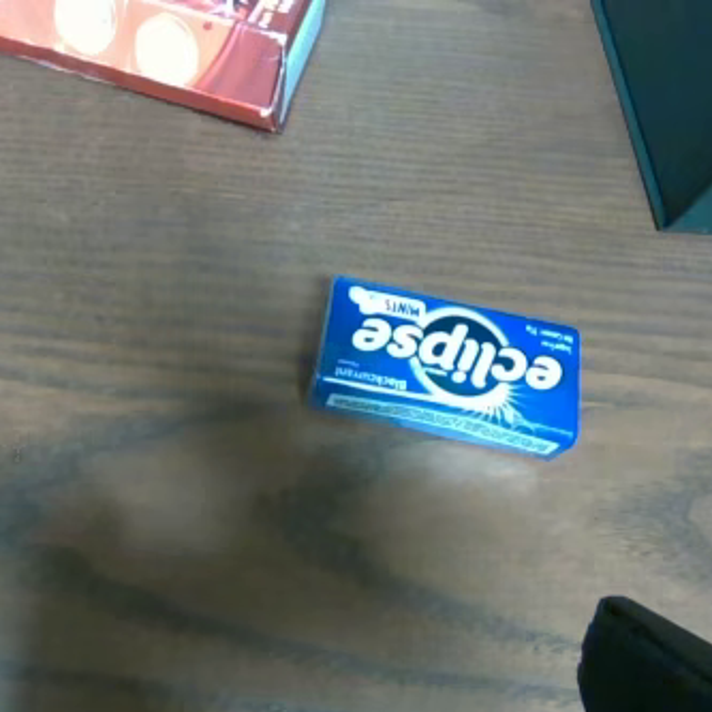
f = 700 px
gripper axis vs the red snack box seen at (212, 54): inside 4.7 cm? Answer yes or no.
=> no
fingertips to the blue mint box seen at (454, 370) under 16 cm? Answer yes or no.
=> yes
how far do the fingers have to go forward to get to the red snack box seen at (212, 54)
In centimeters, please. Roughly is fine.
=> About 18 cm.
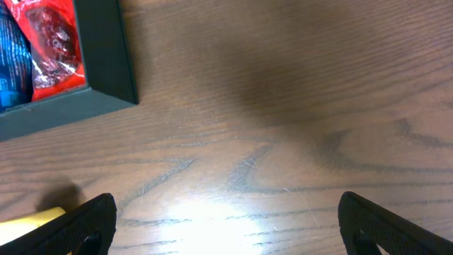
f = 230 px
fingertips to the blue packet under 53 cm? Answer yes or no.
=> yes
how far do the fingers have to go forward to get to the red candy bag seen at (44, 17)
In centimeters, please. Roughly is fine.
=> About 18 cm.
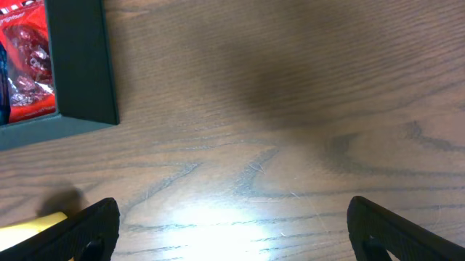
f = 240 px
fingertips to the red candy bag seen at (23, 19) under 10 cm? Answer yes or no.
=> no
